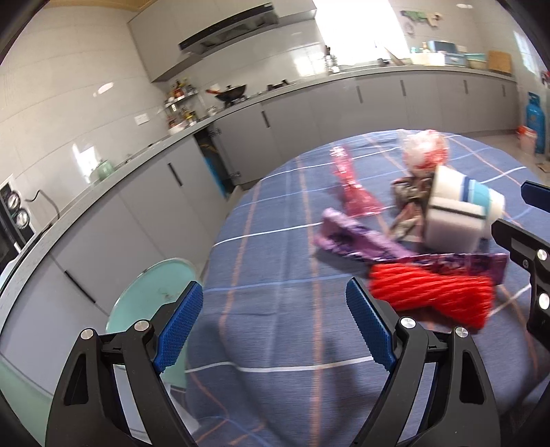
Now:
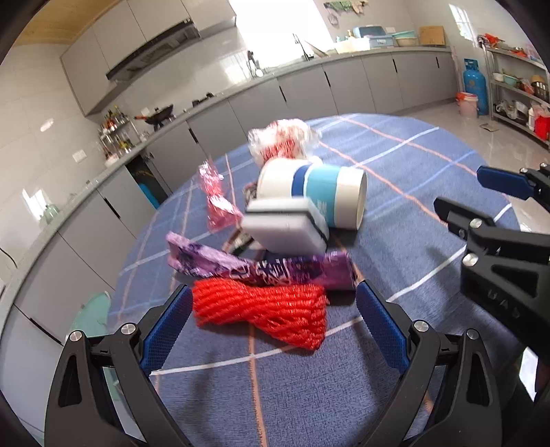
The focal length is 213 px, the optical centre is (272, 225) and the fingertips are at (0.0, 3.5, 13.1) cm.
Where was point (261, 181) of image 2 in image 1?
[436, 182]
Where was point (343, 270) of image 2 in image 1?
[502, 268]
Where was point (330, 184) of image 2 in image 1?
[485, 198]
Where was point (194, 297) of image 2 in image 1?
[375, 280]
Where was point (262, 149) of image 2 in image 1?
[423, 152]
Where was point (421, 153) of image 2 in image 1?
[517, 186]
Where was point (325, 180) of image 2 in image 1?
[482, 193]
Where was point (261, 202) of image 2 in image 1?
[443, 200]
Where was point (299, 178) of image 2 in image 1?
[464, 187]
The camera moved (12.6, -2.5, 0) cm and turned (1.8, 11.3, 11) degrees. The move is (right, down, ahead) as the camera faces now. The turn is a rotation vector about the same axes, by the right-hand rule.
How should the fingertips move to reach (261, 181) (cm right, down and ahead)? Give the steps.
Same point in image 1: (436, 182)
Lens distortion: too large to triangulate
Estimated depth ≈ 18.7 cm
Right of the camera = (x − centre x) × depth / focal length = (261 − 272) × 18.7 / 213 = -1.0 cm
Down from the camera = (y − centre y) × depth / focal length = (181 − 225) × 18.7 / 213 = -3.9 cm
From the fingertips = (right, down, depth) − fingertips = (-1.0, -3.9, 18.7) − (0.0, 3.5, 13.1) = (-1.0, -7.4, 5.6) cm
Would the fingertips close on that exact spot? no
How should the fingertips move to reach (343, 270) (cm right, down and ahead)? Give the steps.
Same point in image 1: (502, 268)
Lens distortion: too large to triangulate
Estimated depth ≈ 12.8 cm
Right of the camera ≈ 4.6 cm
Down from the camera ≈ 2.8 cm
From the fingertips = (right, down, depth) − fingertips = (4.6, 2.8, 12.8) − (0.0, 3.5, 13.1) = (4.6, -0.7, -0.3) cm
Would the fingertips close on that exact spot? maybe
